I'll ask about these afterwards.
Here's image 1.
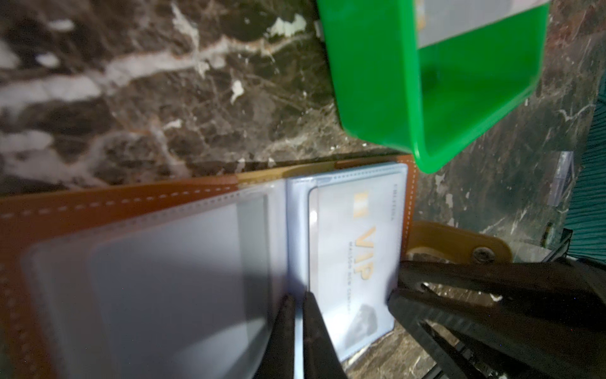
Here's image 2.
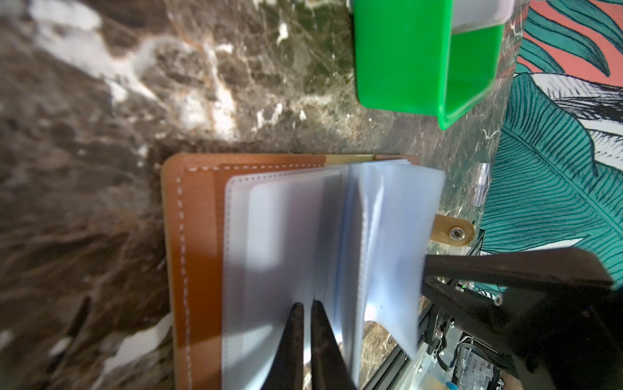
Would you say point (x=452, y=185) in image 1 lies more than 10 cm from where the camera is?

Yes

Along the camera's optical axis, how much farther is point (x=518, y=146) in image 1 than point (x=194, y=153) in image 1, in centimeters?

About 14.1 cm

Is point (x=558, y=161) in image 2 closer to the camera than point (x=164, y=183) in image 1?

No

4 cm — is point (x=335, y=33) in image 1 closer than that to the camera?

No

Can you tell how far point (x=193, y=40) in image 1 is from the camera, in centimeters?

About 6.3 cm

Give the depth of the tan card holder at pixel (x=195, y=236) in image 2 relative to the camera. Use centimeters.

About 6.3 cm

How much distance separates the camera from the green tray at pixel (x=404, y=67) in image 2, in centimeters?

About 8.2 cm

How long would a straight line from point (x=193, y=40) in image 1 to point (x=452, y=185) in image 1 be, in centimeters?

About 18.0 cm

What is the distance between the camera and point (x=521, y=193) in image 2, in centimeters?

About 51.3 cm

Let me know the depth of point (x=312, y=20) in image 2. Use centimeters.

About 8.2 cm

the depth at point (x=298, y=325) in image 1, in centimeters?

About 9.1 cm

